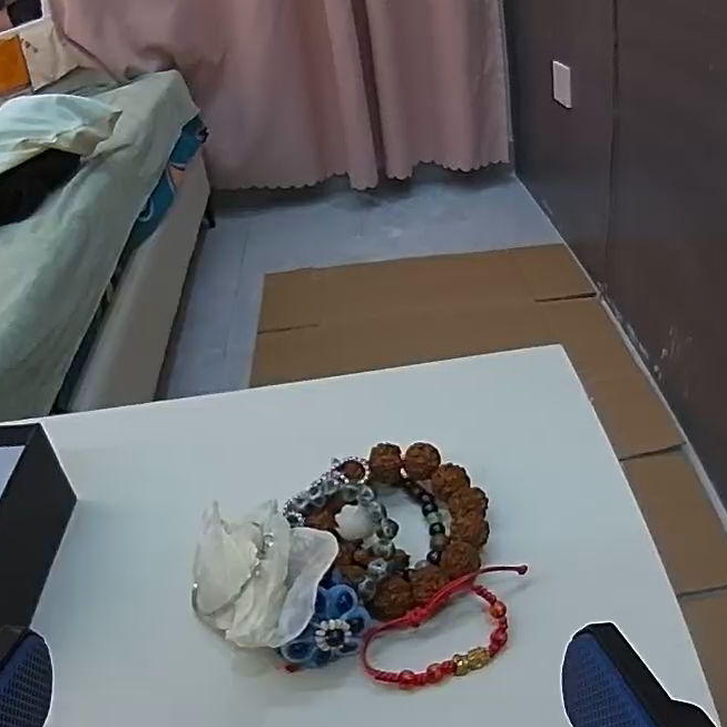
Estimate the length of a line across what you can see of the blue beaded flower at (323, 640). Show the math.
Physical span ≈ 3.8 cm
Opposite edges: (305, 668), (356, 593)
Apparent span = √((356 − 305)² + (668 − 593)²) = 91 px
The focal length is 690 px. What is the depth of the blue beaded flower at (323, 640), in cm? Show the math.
Depth = focal length × physical span / apparent span = 690 × 3.8 / 91 = 28.8 cm
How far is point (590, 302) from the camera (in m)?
1.193
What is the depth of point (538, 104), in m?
1.344
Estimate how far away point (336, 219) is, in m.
1.632
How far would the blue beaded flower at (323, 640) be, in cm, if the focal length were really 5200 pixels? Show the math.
Depth = focal length × physical span / apparent span = 5200 × 3.8 / 91 = 217.1 cm
